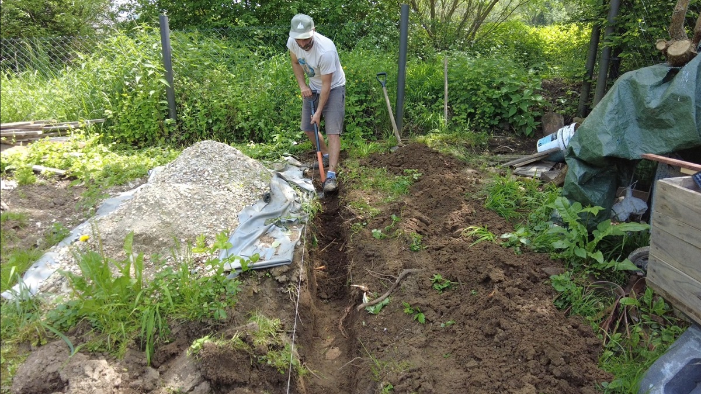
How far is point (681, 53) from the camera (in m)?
3.471
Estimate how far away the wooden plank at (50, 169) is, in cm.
412.3
